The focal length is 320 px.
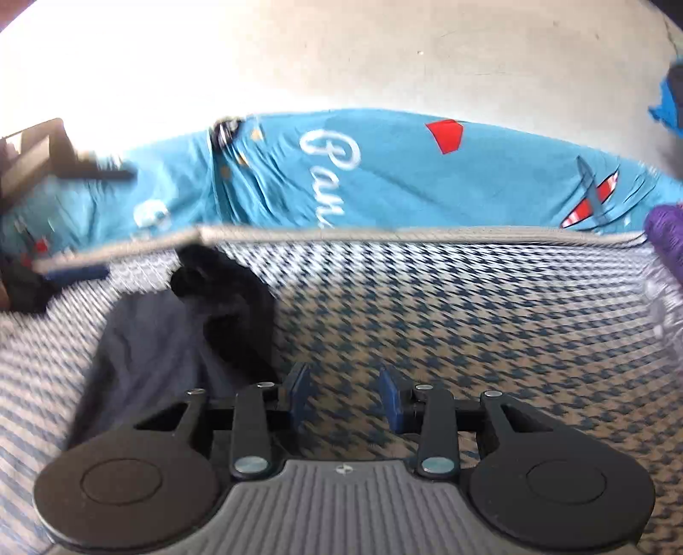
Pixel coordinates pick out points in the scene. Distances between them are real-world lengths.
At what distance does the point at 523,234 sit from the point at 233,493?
512 millimetres

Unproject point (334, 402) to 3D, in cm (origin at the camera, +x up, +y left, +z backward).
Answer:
(-8.3, 0.7, -24.4)

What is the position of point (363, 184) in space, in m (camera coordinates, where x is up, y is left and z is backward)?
(0.157, -0.027, -0.429)

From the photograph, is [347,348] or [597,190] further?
[597,190]

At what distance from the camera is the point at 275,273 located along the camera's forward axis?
37.4 cm

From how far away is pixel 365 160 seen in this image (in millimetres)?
417

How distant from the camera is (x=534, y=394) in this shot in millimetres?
239

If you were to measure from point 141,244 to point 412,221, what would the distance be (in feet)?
1.360

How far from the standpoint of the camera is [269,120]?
0.410m

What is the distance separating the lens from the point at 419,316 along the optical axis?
0.320m

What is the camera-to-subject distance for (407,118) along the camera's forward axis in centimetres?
41.3

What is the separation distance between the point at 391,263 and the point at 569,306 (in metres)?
0.236

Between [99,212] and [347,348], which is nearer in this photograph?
[347,348]

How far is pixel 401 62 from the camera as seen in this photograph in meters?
0.403

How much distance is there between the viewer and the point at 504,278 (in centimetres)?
36.8

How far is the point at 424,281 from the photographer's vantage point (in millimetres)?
363

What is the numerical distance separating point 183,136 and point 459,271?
1.477ft

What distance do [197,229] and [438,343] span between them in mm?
363

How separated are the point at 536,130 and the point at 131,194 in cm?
71.2

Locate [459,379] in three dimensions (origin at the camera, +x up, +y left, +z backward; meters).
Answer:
(-0.071, -0.100, -0.258)

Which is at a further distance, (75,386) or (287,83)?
(287,83)
